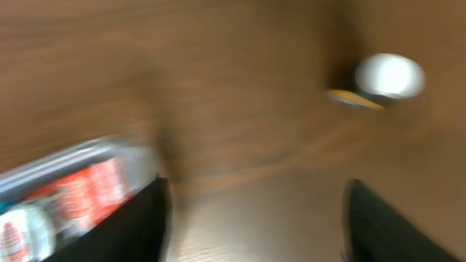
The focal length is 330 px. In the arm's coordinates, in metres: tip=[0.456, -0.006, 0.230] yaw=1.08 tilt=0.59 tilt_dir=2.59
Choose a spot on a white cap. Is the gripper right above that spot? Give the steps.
White cap: at (389, 76)
Going straight down, the gripper lands at: (246, 157)
Offset right in the picture ≈ 0.103 m
Offset up in the picture ≈ 0.066 m
Picture right, in the arm's axes = (cos(yaw), sin(yaw)) = (cos(1.08), sin(1.08)) = (0.471, 0.882)
Picture up, in the arm's axes = (-sin(yaw), cos(yaw)) = (-0.882, 0.471)
Move = offset right × picture right + offset up × picture up = 0.103 × (0.471, 0.882) + 0.066 × (-0.882, 0.471) = (-0.010, 0.122) m
New position = tip + move = (0.456, -0.006) + (-0.010, 0.122) = (0.446, 0.116) m
Length of the move = √((-0.010)² + 0.122²) = 0.122 m
Lined up (within 0.02 m)? 0.122 ≥ 0.02, so no
